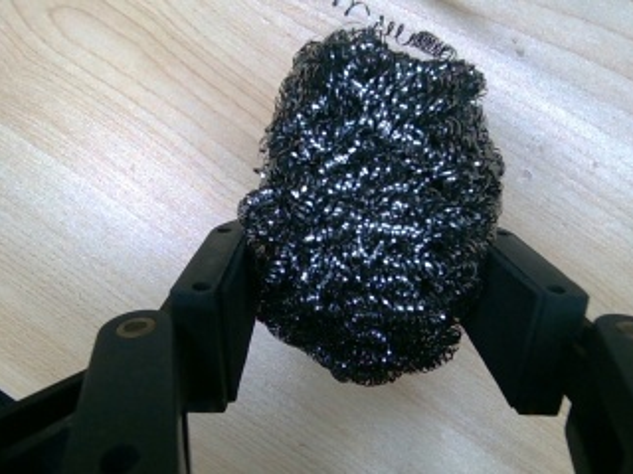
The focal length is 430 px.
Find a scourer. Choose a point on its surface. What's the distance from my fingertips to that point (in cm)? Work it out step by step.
Where the fingertips would meet: at (355, 261), depth ≈ 11.2 cm
Scourer: at (366, 216), depth ≈ 7.6 cm
Ahead = object depth - fingertip depth = 7.6 - 11.2 = -3.6 cm
Right of the fingertips ≈ -0.1 cm
Down from the fingertips ≈ -1.0 cm
Total distance = √(ahead² + right² + down²) = √((-3.6)² + (-0.1)² + (-1.0)²) = 3.7 cm
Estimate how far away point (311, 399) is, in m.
0.160
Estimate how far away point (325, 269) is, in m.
0.078
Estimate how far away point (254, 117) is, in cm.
15.5
